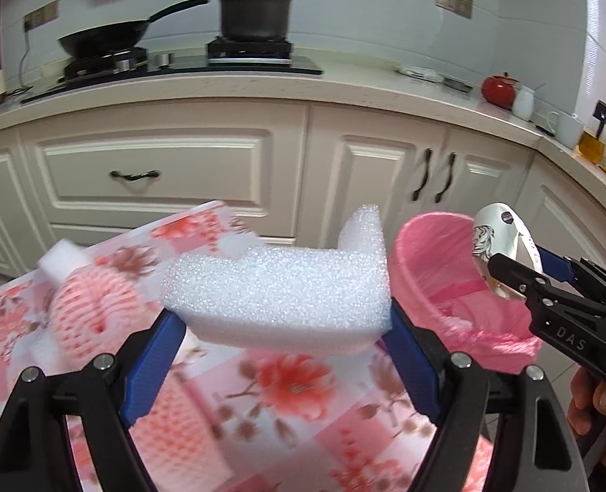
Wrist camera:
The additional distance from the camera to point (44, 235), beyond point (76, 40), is 20.6 cm.
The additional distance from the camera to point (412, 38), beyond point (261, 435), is 61.0 cm.
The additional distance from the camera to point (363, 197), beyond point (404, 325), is 52.3 cm.
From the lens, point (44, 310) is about 24.9 cm away.
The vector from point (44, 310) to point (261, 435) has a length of 30.6 cm.
